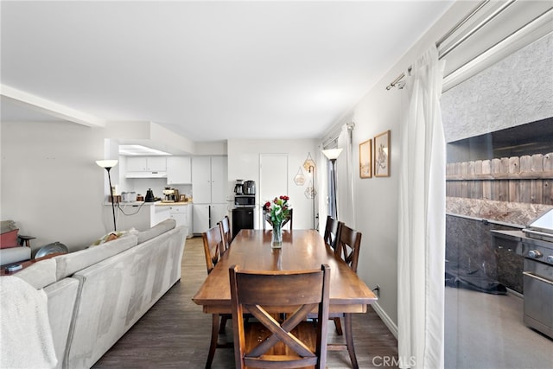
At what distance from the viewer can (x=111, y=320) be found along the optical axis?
2.07 meters

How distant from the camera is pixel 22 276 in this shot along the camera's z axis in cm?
144

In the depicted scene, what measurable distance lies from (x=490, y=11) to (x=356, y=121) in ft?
6.89

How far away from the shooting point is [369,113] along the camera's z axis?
9.45ft

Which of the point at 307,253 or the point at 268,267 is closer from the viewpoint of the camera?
the point at 268,267

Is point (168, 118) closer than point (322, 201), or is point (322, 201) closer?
point (168, 118)

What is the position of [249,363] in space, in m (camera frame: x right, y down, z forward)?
(-0.13, 0.83, 1.19)

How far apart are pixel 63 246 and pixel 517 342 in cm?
527

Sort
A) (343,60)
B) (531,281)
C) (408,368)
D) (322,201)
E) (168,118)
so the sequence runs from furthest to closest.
1. (322,201)
2. (168,118)
3. (343,60)
4. (408,368)
5. (531,281)

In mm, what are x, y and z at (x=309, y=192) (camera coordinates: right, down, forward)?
(809, 189, 6266)

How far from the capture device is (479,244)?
4.83 ft

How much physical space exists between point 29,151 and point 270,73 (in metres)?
4.43

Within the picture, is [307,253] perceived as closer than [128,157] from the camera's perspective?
Yes

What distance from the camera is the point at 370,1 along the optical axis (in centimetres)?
146

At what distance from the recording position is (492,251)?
138 cm

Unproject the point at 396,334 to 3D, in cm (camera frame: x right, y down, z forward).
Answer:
(104, 130, 223)

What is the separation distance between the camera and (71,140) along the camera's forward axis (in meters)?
4.26

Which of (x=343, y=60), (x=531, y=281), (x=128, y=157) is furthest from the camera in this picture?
(x=128, y=157)

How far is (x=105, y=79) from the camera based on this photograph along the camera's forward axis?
2.57m

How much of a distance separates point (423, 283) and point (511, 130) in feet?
3.13

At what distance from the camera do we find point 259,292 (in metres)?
1.11

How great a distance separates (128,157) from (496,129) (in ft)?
24.7

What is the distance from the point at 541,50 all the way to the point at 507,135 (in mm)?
362
